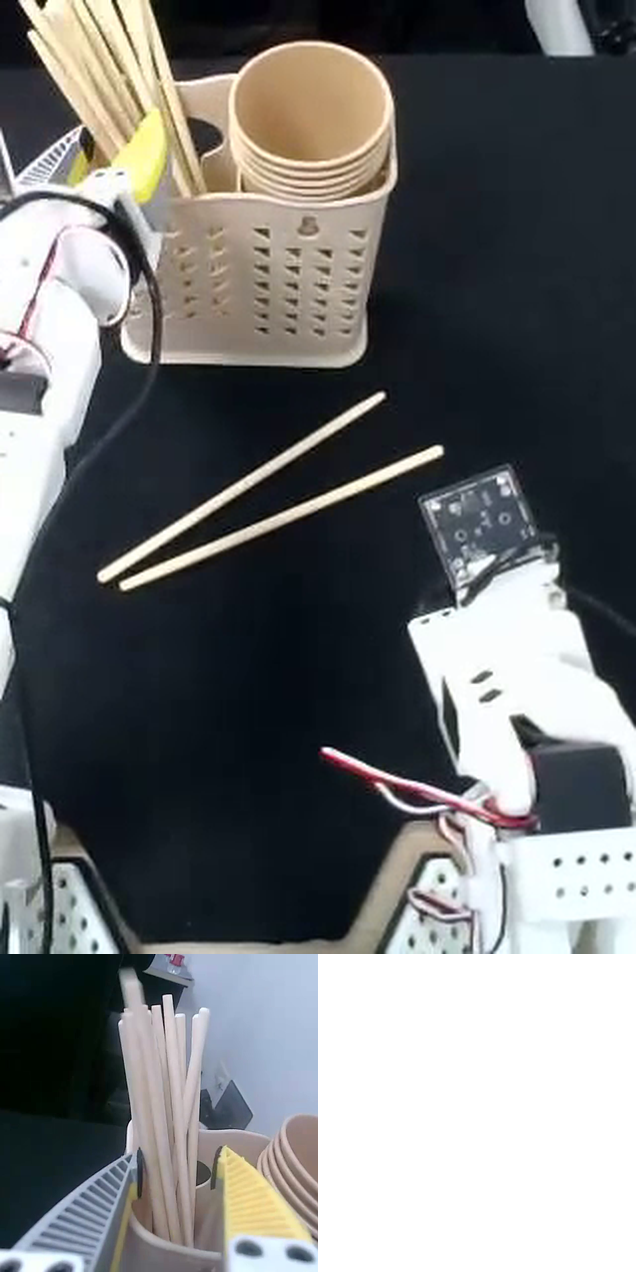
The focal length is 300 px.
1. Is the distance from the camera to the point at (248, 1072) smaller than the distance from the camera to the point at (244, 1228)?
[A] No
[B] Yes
A
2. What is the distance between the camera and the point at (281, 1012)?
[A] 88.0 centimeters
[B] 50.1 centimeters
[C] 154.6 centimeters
A
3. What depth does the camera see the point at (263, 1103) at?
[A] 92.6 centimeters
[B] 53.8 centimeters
A
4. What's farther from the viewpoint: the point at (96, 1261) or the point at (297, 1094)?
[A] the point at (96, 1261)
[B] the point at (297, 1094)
B
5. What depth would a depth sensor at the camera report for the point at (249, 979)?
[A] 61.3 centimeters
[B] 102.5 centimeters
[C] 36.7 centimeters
B
